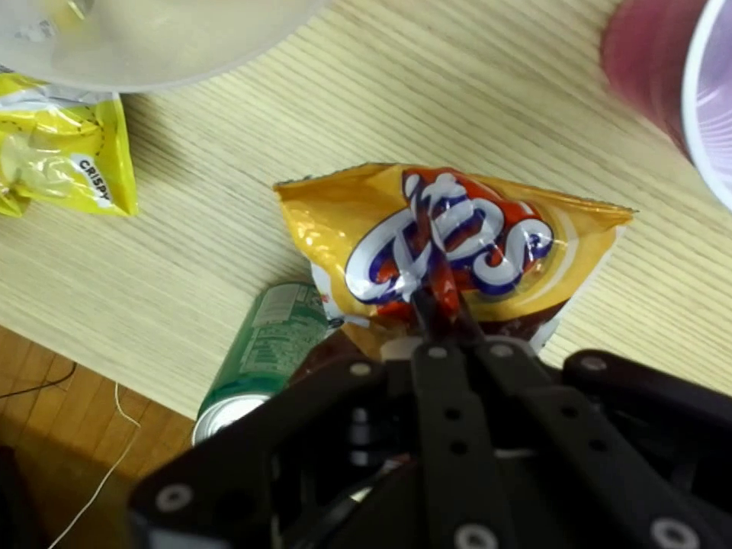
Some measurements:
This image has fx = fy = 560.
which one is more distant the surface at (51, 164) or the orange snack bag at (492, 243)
The surface at (51, 164)

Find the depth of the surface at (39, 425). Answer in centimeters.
121.8 centimeters

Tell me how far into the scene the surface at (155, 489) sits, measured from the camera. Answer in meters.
0.086 meters

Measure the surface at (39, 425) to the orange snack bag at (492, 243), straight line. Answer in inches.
53.5 inches

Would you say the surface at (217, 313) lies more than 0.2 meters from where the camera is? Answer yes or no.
Yes

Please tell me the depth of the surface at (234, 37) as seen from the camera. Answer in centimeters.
19.7 centimeters

